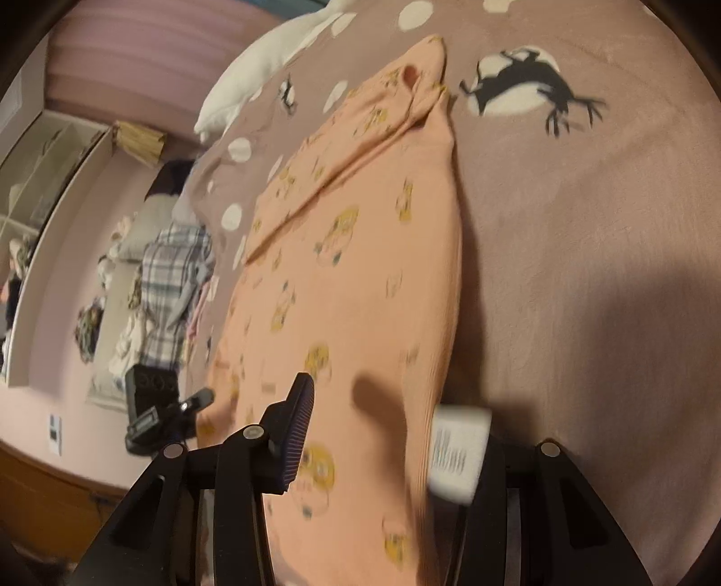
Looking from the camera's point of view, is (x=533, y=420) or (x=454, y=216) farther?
(x=454, y=216)

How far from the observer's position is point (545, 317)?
0.07 m

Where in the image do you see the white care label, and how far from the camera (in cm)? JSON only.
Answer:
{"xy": [458, 444], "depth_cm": 7.0}

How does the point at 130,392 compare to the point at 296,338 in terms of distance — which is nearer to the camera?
the point at 296,338

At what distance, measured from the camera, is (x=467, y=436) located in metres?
0.07

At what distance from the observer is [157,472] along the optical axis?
53mm

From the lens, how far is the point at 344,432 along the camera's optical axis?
11.9 cm

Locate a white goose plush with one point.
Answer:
[252,76]

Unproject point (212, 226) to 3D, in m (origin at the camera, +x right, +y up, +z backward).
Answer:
(-0.385, 0.217, -0.631)

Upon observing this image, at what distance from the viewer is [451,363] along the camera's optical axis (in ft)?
0.30

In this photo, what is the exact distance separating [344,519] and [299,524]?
0.143 feet

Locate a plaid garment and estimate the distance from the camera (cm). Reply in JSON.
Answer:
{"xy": [173, 279], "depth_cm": 87.8}

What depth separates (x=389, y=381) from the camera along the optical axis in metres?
0.11

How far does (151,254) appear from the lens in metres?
0.91

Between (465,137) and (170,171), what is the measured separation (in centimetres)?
174.9

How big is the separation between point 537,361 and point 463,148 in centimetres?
10.5

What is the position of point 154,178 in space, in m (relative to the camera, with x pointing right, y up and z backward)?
(-1.313, 0.837, -1.265)

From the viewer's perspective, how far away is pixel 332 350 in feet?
0.48

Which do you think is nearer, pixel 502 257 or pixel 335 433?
pixel 502 257

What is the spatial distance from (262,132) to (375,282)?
59.3 cm
